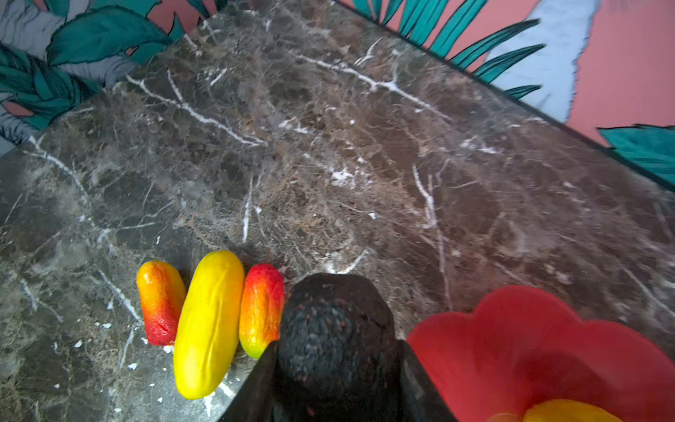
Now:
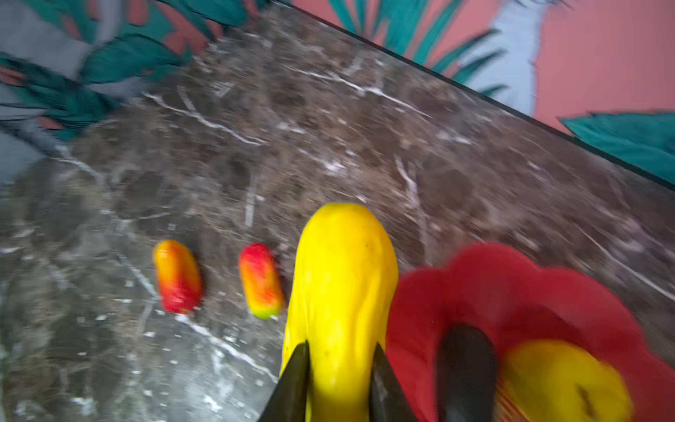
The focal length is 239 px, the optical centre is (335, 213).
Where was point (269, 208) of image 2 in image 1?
[267, 222]
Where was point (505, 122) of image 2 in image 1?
[536, 129]
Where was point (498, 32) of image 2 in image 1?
[537, 22]
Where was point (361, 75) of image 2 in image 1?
[374, 66]
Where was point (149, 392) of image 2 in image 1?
out of view
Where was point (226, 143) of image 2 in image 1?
[219, 142]
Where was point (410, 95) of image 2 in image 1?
[429, 93]
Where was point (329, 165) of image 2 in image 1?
[336, 173]
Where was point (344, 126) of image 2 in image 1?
[354, 126]
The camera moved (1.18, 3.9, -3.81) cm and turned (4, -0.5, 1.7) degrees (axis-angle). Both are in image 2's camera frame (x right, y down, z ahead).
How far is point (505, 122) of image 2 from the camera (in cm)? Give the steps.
In image 1: (536, 129)
Lens distortion: small
With the camera's turn undone = (536, 129) rotated by (-4, 0.5, -1.7) degrees = (533, 141)
Shift in x = 533 − 505 = 28 px
Pixels from centre = 533 − 335 = 198 px
Depth = (focal length × move right − pixels from centre × move ahead) / shift = (239 × 1.18 − 198 × (-3.81)) / 28 = (282.02 − (-754.38)) / 28 = 1036.4 / 28 = 37.0 cm
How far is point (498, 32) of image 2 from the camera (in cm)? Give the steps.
In image 1: (537, 22)
Lens distortion: small, but non-square pixels can throw off triangulation
Depth by eye ≈ 33.1 cm
